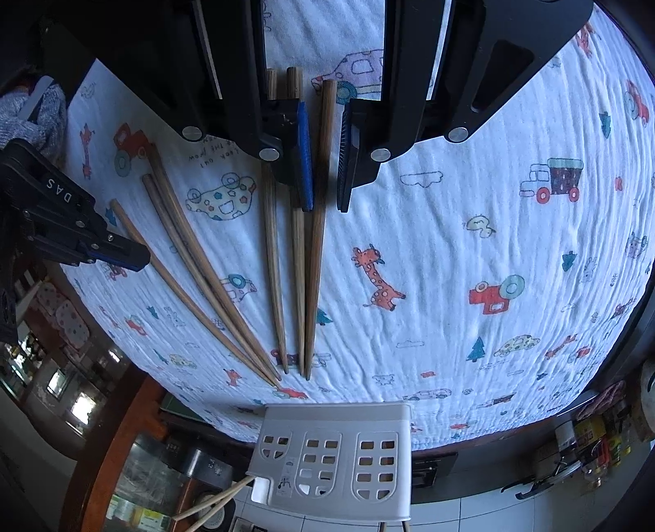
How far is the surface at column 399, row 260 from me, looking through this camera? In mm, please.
145 millimetres.

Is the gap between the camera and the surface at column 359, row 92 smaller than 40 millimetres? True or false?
False.

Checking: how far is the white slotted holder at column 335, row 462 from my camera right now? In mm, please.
208 millimetres.

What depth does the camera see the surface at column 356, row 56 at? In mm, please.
85 millimetres.

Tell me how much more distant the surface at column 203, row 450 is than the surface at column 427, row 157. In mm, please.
613 millimetres.

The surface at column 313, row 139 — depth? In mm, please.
113 millimetres.

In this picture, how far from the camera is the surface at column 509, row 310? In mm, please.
153 millimetres.

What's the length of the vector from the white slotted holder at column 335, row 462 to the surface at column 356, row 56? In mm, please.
327 millimetres.

